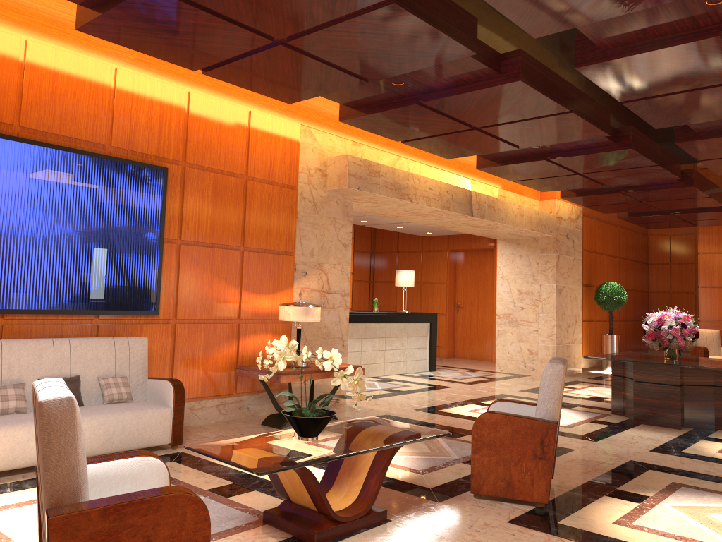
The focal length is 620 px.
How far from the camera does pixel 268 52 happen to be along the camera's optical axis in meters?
4.99

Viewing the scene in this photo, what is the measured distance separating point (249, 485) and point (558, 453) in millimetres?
2922

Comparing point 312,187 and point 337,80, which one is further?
point 312,187

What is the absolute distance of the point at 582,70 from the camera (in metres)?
5.13

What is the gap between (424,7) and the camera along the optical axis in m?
4.36

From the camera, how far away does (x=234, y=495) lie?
4219mm

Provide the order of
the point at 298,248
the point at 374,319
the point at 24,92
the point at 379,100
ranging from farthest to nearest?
the point at 374,319 > the point at 298,248 > the point at 379,100 > the point at 24,92

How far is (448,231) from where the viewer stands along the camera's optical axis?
14.0 metres

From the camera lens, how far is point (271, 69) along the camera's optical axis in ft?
17.6

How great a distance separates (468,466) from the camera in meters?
5.16

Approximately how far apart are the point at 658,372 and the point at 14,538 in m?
6.64

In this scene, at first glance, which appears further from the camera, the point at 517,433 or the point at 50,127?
the point at 50,127

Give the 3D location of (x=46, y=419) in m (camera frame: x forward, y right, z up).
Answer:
(2.21, -1.11, -0.61)

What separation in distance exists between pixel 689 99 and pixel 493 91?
180 cm

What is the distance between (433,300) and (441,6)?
11740 mm

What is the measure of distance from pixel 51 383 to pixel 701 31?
468 cm

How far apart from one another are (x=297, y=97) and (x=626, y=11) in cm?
308

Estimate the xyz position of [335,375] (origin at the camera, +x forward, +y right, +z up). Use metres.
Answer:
(3.58, -0.15, -0.74)

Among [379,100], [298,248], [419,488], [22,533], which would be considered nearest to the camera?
[22,533]

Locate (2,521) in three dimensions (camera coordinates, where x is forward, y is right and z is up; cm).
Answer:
(359, -206, -158)

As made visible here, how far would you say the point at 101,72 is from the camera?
577 centimetres

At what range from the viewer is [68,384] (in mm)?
5058

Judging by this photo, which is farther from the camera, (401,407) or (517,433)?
(401,407)
